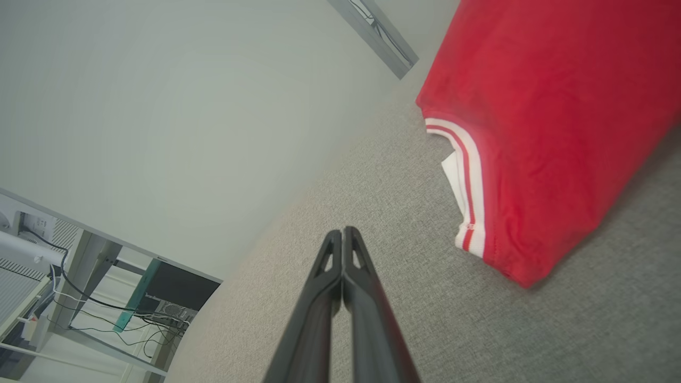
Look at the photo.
camera-to-red garment at column 547, row 117 distance: 14.0 centimetres
closest to lens, the spot at pixel column 56, row 161 or the spot at pixel column 576, row 297: The spot at pixel column 576, row 297
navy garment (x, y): Not in view
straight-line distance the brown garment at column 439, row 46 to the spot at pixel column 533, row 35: Brown garment not found
range the spot at pixel column 508, row 261 to the spot at pixel column 343, row 216: 18.5 centimetres
